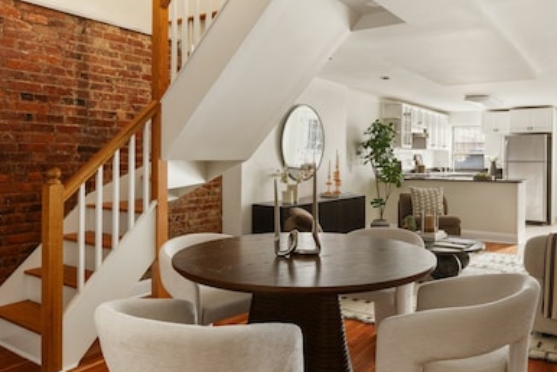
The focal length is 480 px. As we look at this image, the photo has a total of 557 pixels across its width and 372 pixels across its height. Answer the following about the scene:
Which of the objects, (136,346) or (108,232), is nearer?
(136,346)

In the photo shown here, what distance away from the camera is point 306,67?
3.60 m

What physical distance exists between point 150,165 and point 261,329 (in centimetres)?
253

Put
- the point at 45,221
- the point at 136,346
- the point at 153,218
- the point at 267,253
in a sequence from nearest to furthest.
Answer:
the point at 136,346
the point at 267,253
the point at 45,221
the point at 153,218

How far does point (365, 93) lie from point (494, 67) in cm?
296

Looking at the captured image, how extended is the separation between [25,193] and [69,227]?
1.32ft

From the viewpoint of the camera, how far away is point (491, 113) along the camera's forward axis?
9565 millimetres

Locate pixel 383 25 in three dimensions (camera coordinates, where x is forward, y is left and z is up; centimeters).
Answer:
(351, -79, 121)

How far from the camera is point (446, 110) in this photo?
33.1 feet

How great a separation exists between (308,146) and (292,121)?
18.4 inches

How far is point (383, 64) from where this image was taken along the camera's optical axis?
5039mm

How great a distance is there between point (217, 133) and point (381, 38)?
1.55 metres

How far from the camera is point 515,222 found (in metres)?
6.92

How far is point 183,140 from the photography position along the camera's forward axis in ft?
11.8

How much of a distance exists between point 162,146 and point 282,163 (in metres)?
2.41

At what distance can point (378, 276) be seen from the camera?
1.82 metres

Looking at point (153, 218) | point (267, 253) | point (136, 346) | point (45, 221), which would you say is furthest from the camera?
point (153, 218)

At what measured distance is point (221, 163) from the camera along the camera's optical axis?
4.27 m

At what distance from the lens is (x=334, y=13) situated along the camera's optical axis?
131 inches

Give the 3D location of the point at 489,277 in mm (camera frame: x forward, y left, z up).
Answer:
(2052, -929, -402)

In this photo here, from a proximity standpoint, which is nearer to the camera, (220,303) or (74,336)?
(220,303)

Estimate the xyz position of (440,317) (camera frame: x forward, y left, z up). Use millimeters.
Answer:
(1578, -541, -437)

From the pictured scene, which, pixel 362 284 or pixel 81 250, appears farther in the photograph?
pixel 81 250
